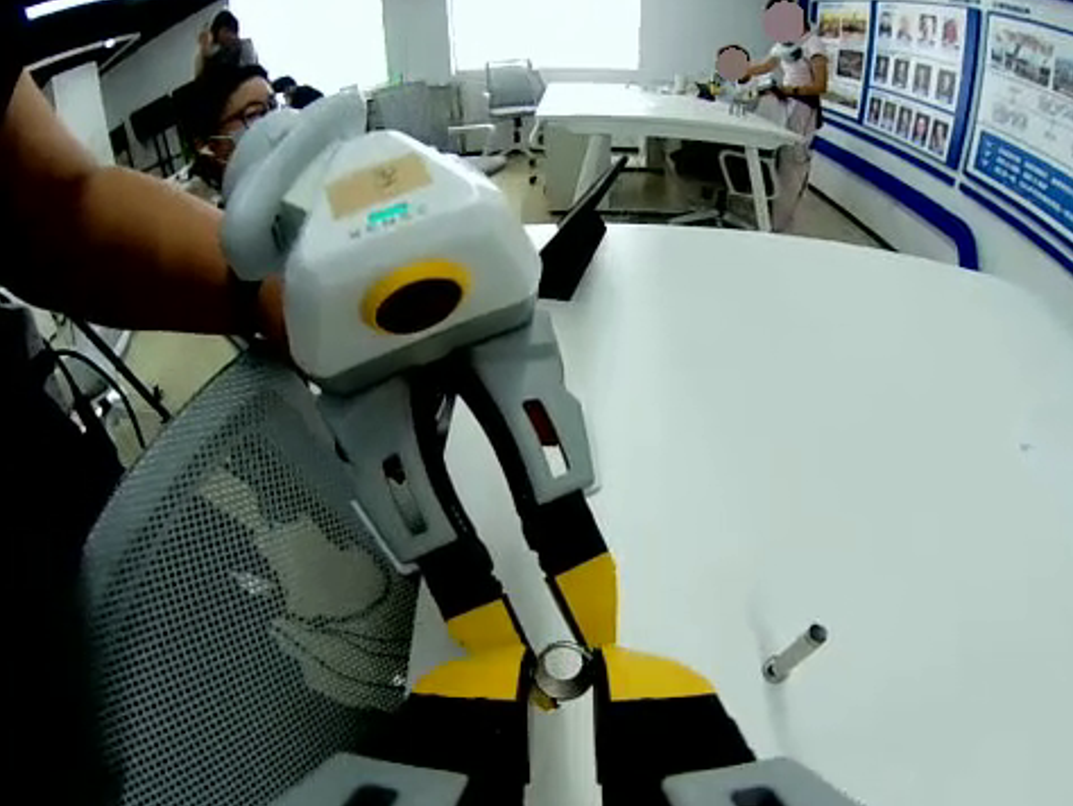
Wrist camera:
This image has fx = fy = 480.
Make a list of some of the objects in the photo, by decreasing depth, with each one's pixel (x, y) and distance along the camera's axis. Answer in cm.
gray office chair: [514, 91], 355.5 cm
gray office chair: [426, 112], 241.8 cm
gray office chair: [734, 193], 209.8 cm
white table: [601, 114], 170.5 cm
silver metal bolt: [779, 666], 21.6 cm
silver metal bolt: [562, 673], 11.1 cm

